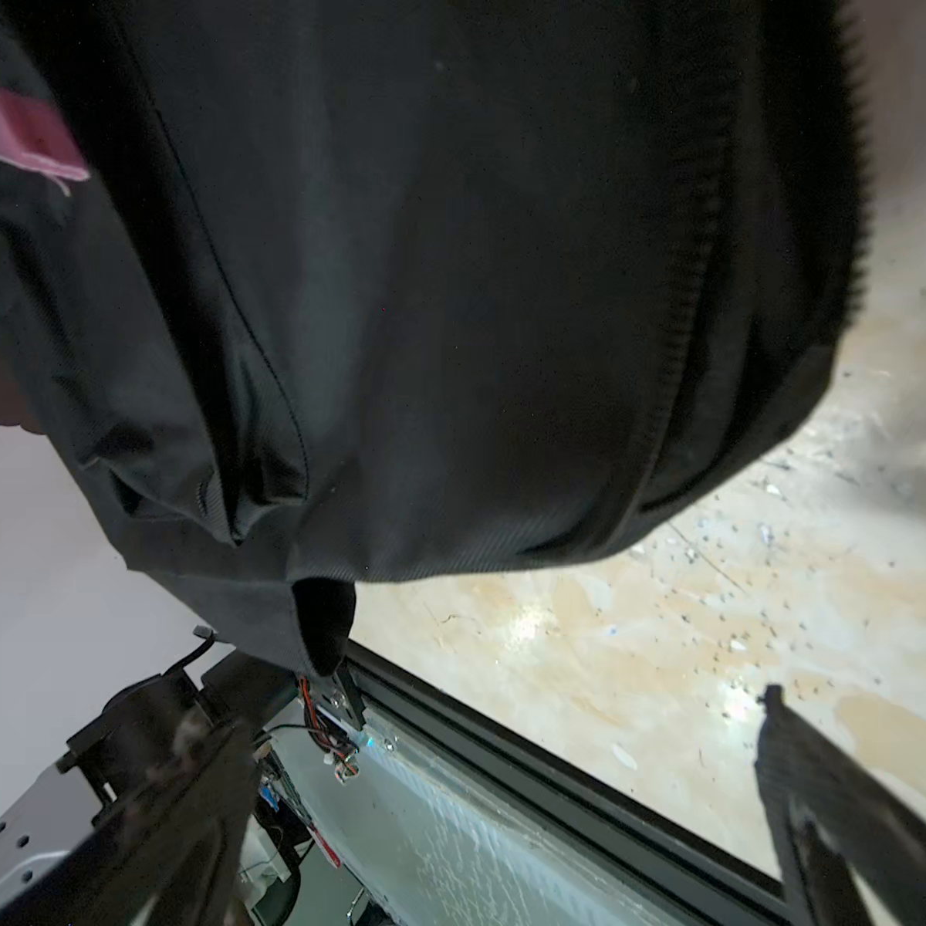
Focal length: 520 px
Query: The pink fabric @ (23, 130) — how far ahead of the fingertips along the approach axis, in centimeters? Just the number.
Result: 11.1
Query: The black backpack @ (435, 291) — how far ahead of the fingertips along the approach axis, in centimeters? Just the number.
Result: 4.9
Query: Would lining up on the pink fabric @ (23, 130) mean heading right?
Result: no
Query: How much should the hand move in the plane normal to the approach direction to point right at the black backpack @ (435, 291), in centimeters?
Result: left 2.0 and up 6.7
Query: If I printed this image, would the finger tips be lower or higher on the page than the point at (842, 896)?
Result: higher
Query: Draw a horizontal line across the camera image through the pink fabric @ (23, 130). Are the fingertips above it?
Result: no
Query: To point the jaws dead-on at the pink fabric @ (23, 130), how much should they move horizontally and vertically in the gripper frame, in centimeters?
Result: left 14.6 and up 9.8
